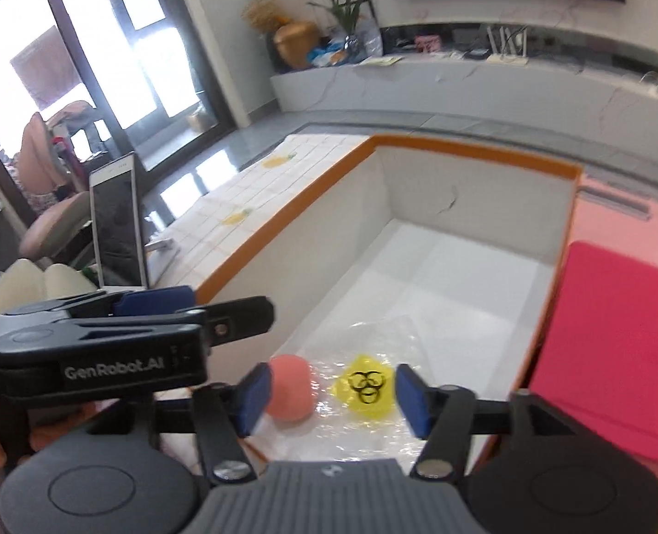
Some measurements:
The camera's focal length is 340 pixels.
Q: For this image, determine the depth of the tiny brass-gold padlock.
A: I can't answer that: there isn't a tiny brass-gold padlock in the photo.
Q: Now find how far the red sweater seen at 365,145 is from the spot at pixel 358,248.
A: There isn't a red sweater in this view.
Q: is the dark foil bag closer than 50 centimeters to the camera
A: The camera can't see the dark foil bag from here.
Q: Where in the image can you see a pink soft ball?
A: 290,388
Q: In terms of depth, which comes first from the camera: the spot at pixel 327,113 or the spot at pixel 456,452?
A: The spot at pixel 456,452 sits closer.
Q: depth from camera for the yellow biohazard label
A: The yellow biohazard label sits about 25.3 centimeters away.
